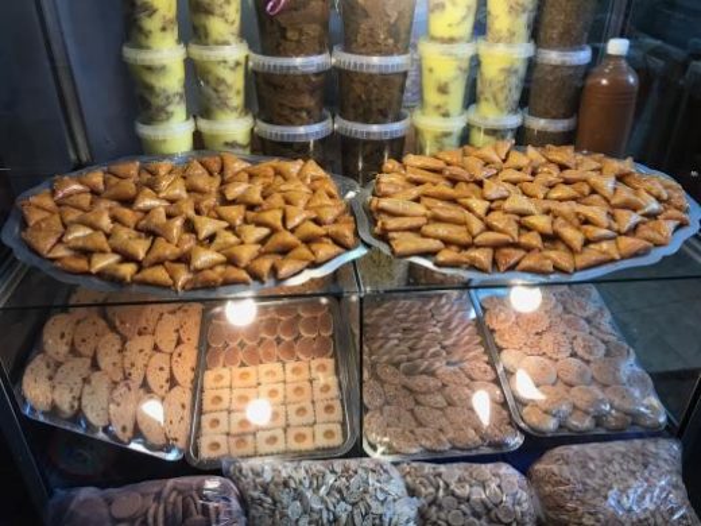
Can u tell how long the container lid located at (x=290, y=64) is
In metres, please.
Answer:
About 0.12 meters.
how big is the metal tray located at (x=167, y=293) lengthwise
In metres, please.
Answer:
I make the metal tray located at (x=167, y=293) about 0.48 meters.
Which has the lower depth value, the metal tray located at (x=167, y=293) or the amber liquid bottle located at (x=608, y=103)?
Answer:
It's the metal tray.
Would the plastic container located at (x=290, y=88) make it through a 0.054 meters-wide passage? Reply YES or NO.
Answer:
NO.
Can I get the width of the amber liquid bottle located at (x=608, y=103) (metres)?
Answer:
I'd estimate 0.08 meters.
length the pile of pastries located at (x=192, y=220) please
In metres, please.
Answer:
Estimated 0.45 meters.
